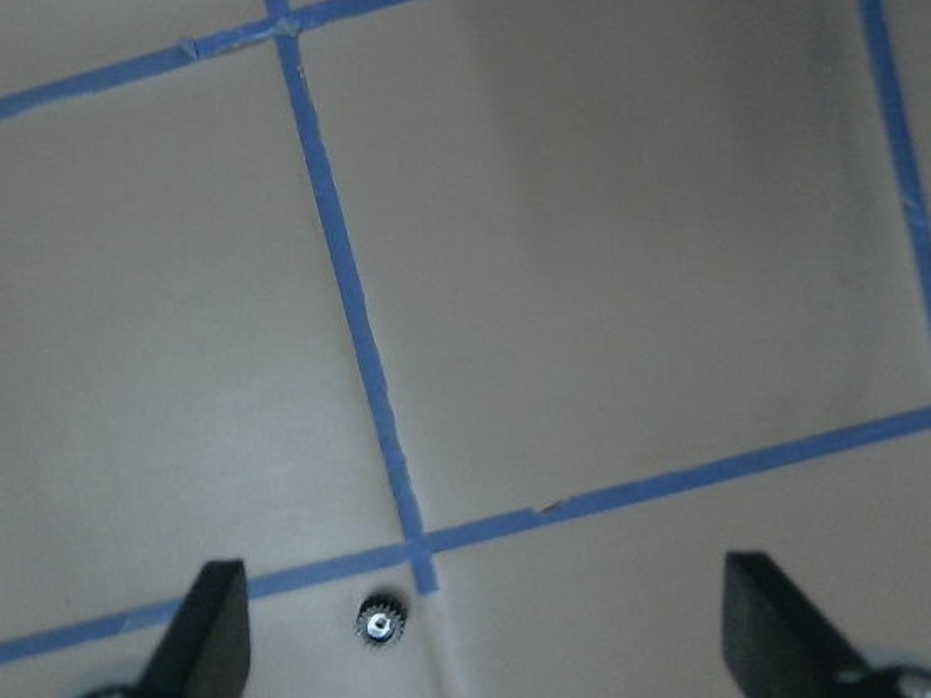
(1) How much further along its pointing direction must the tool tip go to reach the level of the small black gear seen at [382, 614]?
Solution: It's 18.8 cm.
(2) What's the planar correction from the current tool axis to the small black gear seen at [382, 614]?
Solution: Move the gripper 3.2 cm left and 10.9 cm down.
